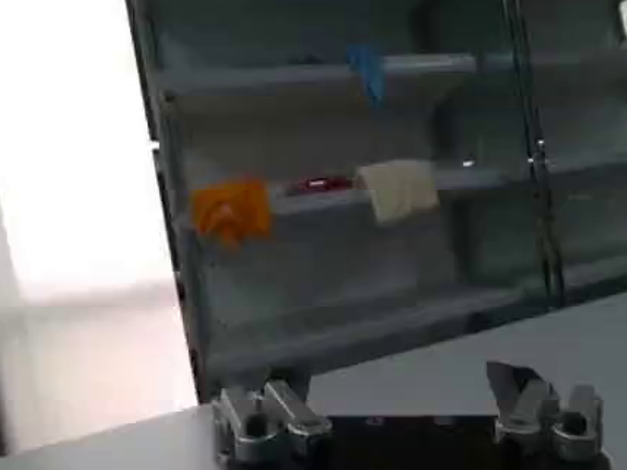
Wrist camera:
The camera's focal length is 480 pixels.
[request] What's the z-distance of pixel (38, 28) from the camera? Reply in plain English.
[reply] I'd say 171cm.
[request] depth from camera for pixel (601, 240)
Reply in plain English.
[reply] 182cm.
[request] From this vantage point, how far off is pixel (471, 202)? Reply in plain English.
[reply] I'd say 164cm.
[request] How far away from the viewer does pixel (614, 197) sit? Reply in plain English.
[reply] About 185cm from the camera.
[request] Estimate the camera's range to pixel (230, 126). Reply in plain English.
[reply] Roughly 159cm from the viewpoint.
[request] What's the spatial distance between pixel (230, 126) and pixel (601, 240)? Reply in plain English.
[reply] My estimate is 149cm.
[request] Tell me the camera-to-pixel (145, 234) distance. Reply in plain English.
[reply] I'd say 172cm.
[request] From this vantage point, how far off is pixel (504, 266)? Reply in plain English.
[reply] Its depth is about 160cm.
